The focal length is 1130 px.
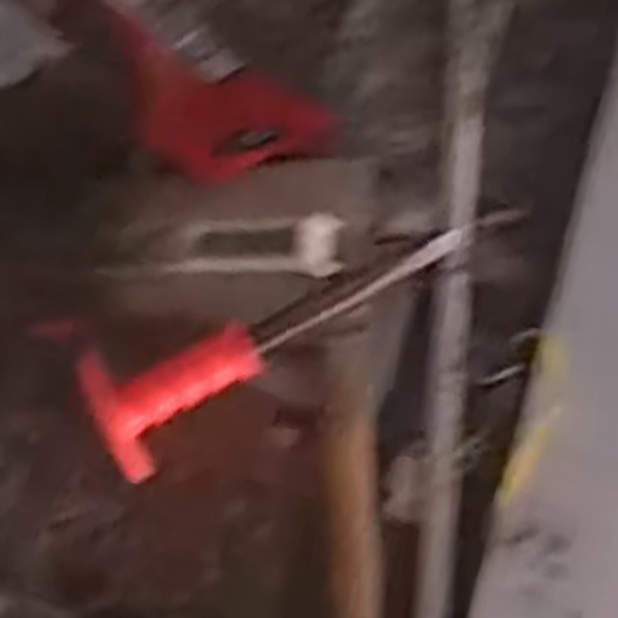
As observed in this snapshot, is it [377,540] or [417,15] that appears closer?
[377,540]

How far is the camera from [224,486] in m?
0.703

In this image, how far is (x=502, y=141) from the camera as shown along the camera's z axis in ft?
2.494

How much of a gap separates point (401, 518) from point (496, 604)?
0.068 meters

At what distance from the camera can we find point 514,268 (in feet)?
2.466

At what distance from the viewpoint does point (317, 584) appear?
69.0cm

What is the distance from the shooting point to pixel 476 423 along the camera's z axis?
0.703 m

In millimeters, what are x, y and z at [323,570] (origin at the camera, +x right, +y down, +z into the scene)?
(6, 151, 692)

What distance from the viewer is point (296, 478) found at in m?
0.702

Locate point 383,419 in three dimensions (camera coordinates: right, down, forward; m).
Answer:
(0.043, 0.066, 0.715)

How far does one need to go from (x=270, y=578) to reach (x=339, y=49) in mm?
354

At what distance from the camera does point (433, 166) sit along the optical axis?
0.739 metres

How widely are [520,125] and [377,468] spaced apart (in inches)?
9.68

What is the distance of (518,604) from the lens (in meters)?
0.679

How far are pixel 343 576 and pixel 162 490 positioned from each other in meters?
0.117

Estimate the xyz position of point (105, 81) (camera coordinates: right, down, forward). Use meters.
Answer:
(-0.131, -0.147, 0.712)

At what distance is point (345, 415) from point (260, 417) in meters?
0.051

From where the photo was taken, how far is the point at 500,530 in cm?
68.4

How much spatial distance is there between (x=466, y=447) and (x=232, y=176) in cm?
21.5
